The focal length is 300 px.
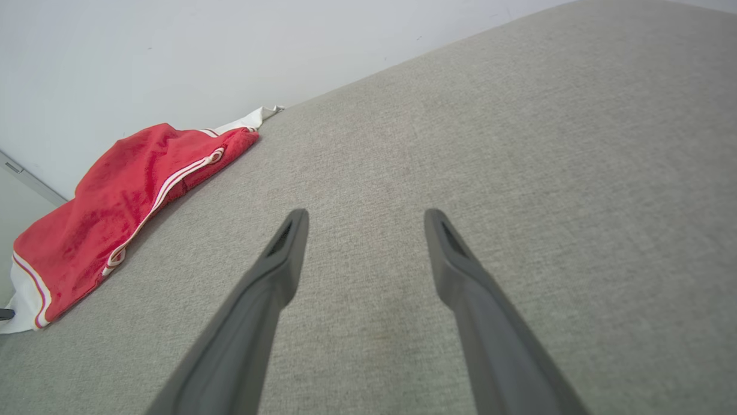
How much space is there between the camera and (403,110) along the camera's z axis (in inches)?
11.17

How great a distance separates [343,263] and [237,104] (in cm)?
56.3

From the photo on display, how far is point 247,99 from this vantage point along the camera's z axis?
1.995ft

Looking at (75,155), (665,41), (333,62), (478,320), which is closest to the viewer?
(478,320)

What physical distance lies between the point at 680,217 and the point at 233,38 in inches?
25.50

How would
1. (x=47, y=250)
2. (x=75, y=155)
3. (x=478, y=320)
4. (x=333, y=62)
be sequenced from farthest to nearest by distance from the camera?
1. (x=75, y=155)
2. (x=333, y=62)
3. (x=47, y=250)
4. (x=478, y=320)

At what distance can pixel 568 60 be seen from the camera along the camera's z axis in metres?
0.254

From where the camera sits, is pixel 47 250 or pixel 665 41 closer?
pixel 665 41

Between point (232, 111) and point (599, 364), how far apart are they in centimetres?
69.2

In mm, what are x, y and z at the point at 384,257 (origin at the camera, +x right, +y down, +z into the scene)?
(10, 30, 180)

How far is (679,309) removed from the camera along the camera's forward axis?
0.395 feet

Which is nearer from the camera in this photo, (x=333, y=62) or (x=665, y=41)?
(x=665, y=41)

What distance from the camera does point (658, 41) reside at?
0.236m

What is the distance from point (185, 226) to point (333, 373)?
0.704ft

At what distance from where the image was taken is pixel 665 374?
11.0cm

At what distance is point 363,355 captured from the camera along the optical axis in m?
0.150

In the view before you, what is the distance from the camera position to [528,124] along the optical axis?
213 mm

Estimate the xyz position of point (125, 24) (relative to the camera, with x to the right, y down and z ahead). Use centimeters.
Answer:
(-45.1, -34.0, 51.1)

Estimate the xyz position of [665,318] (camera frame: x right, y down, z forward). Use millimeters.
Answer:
(124, 46, 120)

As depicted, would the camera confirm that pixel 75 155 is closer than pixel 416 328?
No

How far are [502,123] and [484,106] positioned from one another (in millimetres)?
32

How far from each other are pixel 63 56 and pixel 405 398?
843 mm

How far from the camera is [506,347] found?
0.211 feet
